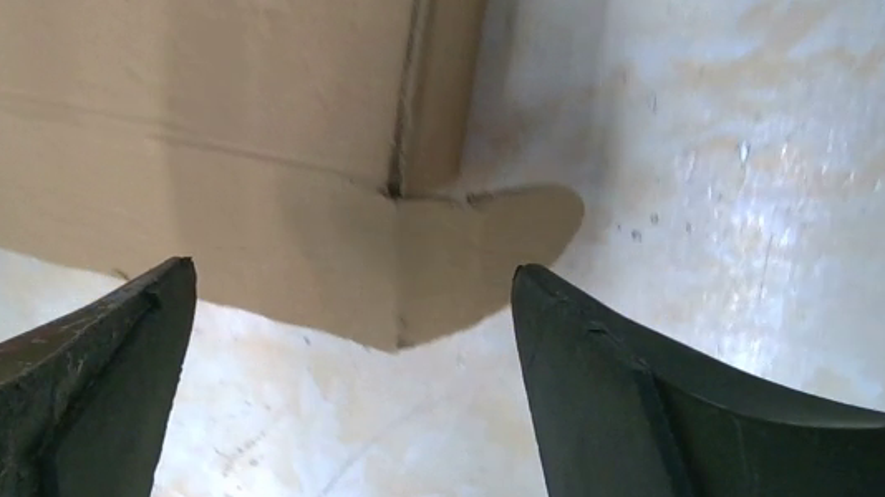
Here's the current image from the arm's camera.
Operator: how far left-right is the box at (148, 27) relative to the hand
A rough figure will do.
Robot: Left by 6 centimeters
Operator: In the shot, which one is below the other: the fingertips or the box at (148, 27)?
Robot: The fingertips
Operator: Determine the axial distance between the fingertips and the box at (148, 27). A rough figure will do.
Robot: 7 centimeters
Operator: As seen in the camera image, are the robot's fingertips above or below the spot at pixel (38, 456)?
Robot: Above
